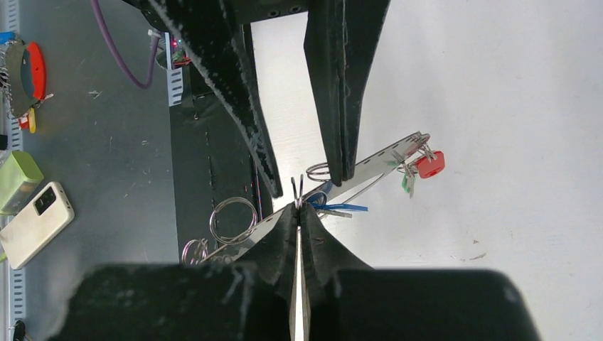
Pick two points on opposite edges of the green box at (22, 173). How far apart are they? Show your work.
Actual size ≈ 10.2 cm
Endpoints: (22, 151), (22, 208)
Size in the image = 208 − 151 = 57 px
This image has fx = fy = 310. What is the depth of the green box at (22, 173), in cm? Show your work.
Distance from the camera = focal length × actual size / size in the image = 310 × 10.2 / 57 = 55.5 cm
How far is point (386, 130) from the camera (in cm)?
37.1
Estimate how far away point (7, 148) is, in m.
0.575
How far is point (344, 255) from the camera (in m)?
0.085
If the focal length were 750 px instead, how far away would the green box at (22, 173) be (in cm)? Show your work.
Distance from the camera = focal length × actual size / size in the image = 750 × 10.2 / 57 = 134.2 cm
